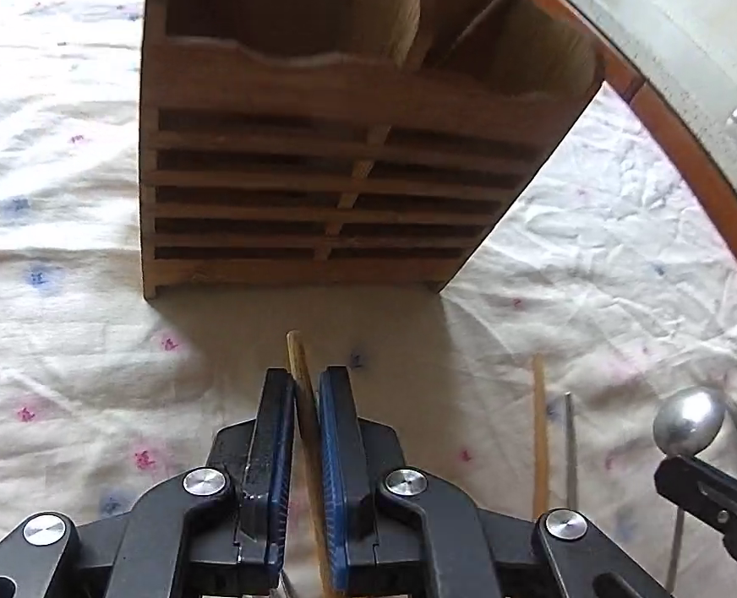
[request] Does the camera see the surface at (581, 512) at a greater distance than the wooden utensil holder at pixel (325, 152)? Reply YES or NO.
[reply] YES
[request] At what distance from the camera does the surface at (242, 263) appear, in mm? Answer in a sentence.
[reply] The surface at (242, 263) has a depth from the camera of 194mm.
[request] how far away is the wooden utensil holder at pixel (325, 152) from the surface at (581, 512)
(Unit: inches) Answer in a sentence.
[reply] The distance of the surface at (581, 512) from the wooden utensil holder at pixel (325, 152) is about 7.6in.
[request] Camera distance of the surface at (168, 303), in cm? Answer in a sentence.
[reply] The distance between the lens and the surface at (168, 303) is 19.7cm.
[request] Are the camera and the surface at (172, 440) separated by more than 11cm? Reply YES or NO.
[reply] YES
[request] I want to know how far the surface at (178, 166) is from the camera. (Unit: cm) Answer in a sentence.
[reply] In camera coordinates, the surface at (178, 166) has a depth of 14.3cm.
